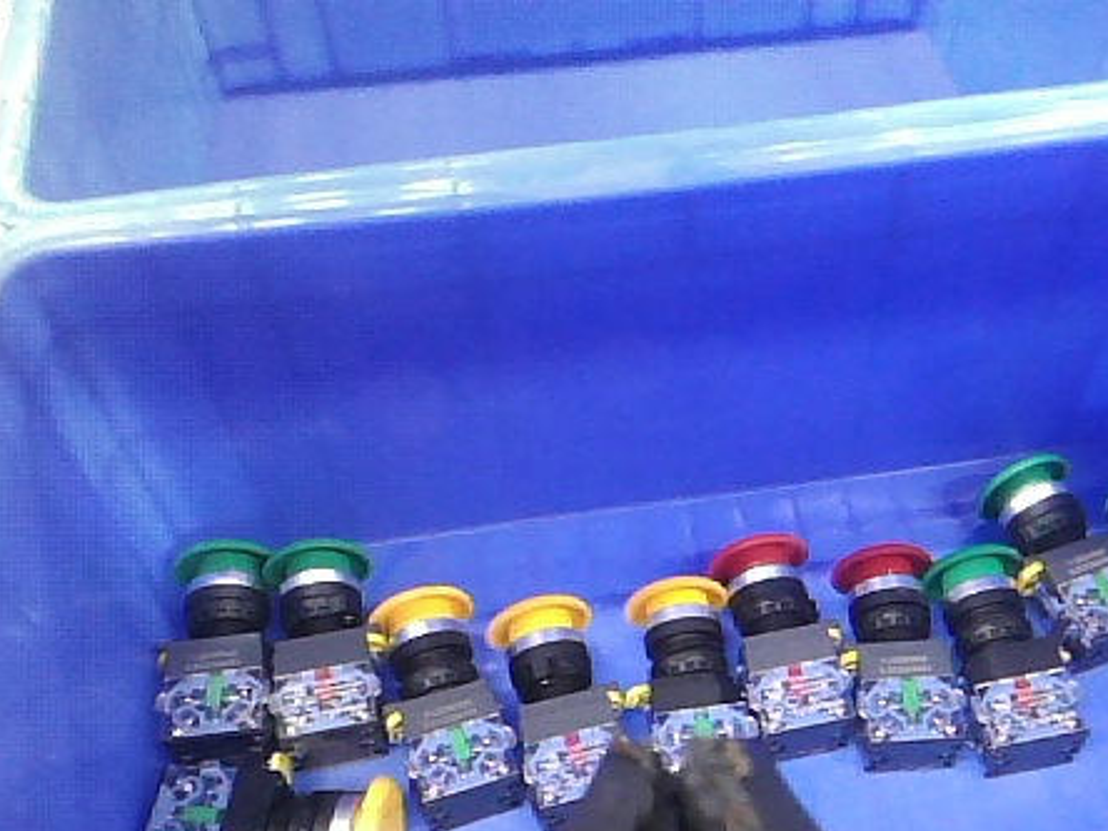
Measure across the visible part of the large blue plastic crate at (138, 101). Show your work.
Real size ≈ 34.9 cm
Edges: (1, 111), (1081, 111)
Size in the image = 1081 - 1 = 1080 px
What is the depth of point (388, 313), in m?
0.392
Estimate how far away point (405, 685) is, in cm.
42.2
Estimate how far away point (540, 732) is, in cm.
41.0
